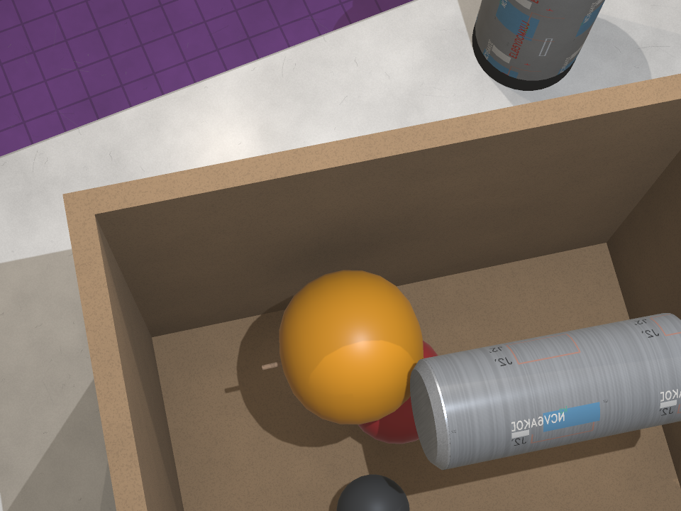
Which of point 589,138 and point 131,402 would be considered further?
point 589,138

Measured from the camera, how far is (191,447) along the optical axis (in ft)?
2.27

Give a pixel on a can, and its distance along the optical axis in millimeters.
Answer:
(547, 390), 564 millimeters

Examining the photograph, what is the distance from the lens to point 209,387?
70.4 centimetres

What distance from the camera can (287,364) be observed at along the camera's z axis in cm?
59.9

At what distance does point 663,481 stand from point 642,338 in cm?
15.4

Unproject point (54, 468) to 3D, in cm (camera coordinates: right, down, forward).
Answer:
(-16.1, 12.0, 69.0)

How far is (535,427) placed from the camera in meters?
0.56

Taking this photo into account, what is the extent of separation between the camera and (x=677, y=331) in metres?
0.58

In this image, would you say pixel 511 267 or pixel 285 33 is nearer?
pixel 511 267

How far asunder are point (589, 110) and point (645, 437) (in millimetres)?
254

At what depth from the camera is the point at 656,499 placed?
69.5cm

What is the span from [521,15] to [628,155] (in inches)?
5.45

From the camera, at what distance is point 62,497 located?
0.69m

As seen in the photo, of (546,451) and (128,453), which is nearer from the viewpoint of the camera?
(128,453)

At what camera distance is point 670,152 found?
60.0 centimetres

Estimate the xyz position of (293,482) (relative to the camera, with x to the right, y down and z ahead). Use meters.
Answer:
(-0.027, 0.128, 0.690)

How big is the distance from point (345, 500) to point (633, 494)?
168 millimetres
